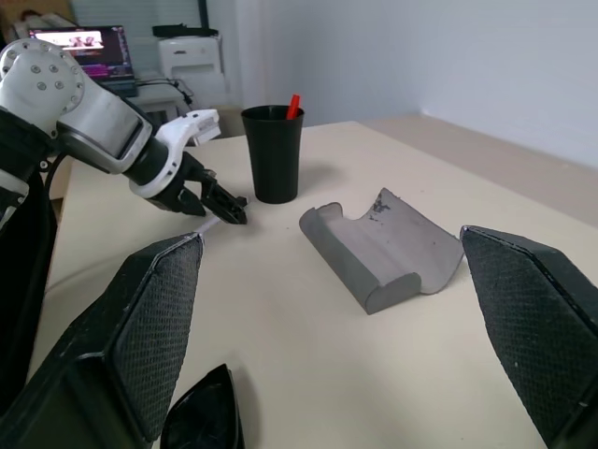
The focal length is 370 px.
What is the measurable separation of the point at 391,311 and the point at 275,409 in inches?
5.30

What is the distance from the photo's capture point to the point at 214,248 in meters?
0.42

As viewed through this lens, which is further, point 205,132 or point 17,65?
point 205,132

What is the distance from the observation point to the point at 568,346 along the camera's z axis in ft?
0.20

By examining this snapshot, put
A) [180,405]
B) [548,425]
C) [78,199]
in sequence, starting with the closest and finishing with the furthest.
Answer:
[548,425] < [180,405] < [78,199]

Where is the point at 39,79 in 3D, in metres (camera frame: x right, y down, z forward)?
(-0.195, -0.110, 0.278)

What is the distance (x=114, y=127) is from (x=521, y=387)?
0.34 metres

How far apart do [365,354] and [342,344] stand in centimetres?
2.0

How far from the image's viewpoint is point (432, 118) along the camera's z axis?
84.3 cm

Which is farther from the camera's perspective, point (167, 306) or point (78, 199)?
point (78, 199)

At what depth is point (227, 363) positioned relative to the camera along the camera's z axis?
0.927 feet

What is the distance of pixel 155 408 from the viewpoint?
0.07 meters

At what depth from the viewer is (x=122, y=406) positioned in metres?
0.06

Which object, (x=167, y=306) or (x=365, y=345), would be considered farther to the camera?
(x=365, y=345)

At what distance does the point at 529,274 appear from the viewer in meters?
0.07

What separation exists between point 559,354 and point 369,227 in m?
0.38

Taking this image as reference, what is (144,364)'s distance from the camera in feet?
0.21

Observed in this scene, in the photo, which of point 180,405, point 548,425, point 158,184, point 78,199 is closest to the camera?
point 548,425

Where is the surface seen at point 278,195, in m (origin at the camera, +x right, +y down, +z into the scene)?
(-0.021, -0.040, 0.501)

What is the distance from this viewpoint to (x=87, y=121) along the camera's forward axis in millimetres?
305

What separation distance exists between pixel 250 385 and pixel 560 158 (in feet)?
2.13

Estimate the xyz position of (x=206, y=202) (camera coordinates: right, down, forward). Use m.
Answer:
(-0.099, -0.025, 0.415)

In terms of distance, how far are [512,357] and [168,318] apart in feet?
0.24
